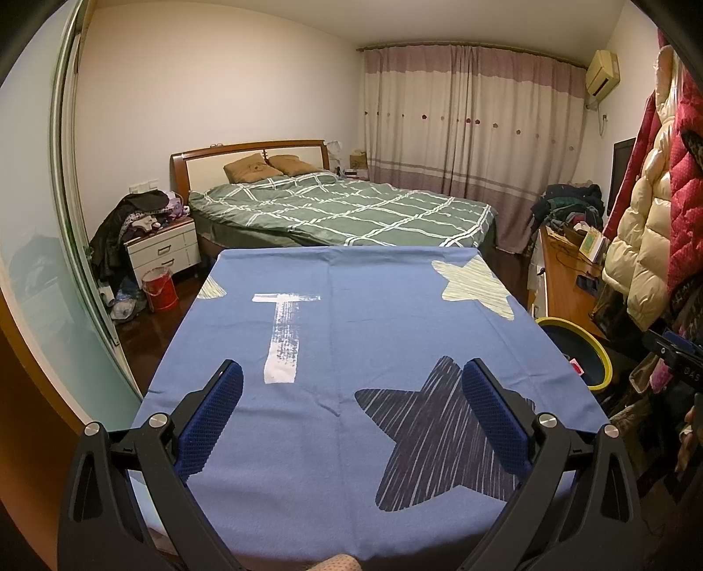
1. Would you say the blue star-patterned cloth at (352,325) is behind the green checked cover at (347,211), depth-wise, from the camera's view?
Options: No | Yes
No
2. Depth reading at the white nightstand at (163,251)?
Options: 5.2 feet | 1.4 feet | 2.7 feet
5.2 feet
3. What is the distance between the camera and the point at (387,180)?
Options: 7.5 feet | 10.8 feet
10.8 feet
